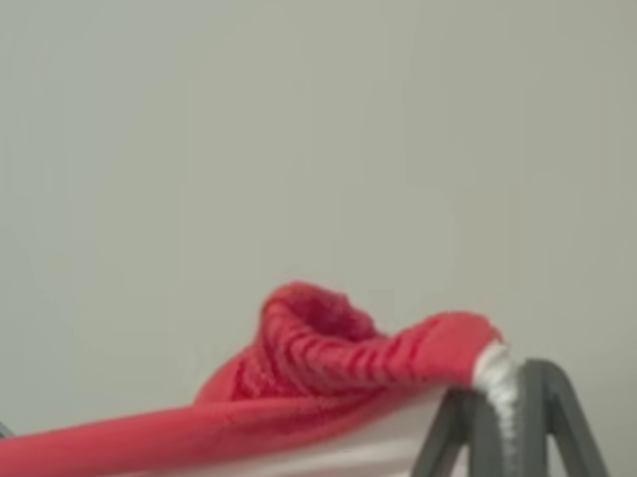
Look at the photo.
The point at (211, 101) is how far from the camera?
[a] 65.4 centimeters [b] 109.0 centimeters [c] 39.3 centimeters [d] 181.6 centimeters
a
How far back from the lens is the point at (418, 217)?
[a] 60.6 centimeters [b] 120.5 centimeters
a
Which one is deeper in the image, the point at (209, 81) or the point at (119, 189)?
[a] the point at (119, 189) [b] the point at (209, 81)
a
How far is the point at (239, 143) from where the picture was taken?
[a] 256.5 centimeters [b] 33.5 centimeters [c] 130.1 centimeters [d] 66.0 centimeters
d
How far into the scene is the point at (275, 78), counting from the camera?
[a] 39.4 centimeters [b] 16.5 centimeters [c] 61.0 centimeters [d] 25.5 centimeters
c
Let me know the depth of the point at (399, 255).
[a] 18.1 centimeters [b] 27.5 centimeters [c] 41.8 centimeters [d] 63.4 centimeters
d
